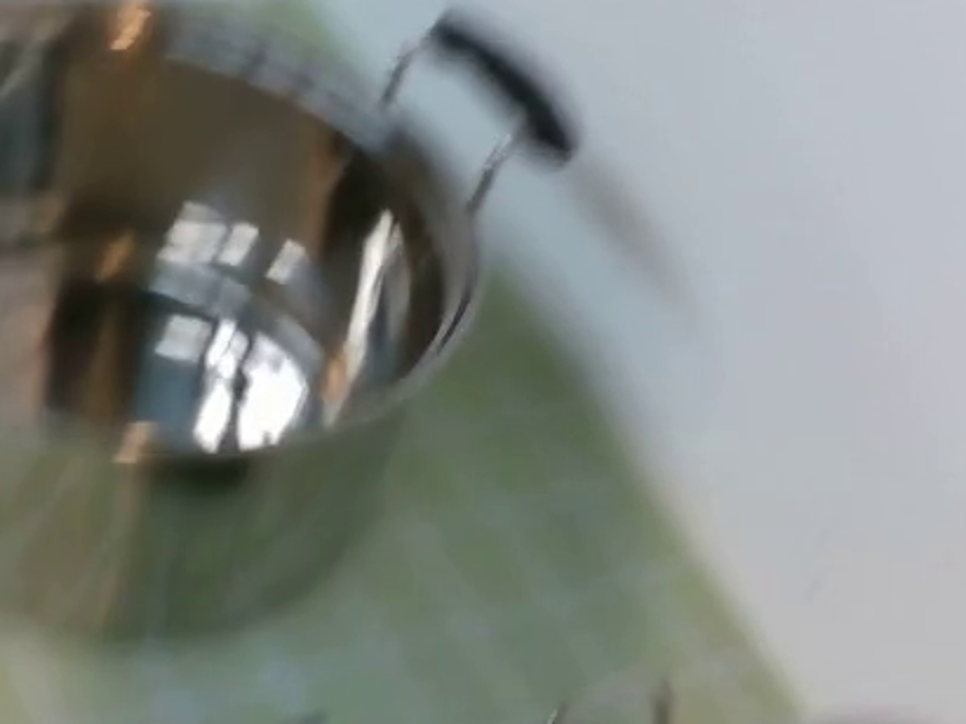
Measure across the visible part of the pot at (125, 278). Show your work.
True size: about 24.0 cm
Opposite edges: (159, 1), (159, 631)
Size in pixels = 631 - 1 = 630 px
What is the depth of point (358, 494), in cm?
49.7
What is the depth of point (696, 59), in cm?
55.1
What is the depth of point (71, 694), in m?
0.480
